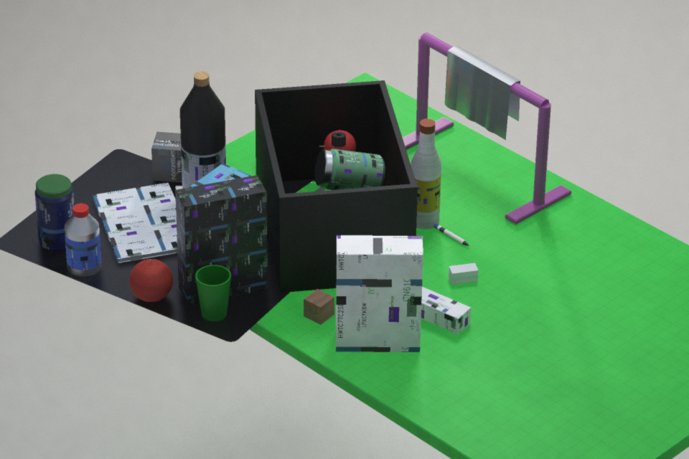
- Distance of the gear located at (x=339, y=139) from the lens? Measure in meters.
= 4.92
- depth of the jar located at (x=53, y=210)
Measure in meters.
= 4.83
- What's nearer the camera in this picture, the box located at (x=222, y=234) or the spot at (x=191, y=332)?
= box located at (x=222, y=234)
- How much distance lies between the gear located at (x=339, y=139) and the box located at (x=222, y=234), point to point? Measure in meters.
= 0.37
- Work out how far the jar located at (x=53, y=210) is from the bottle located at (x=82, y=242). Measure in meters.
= 0.10
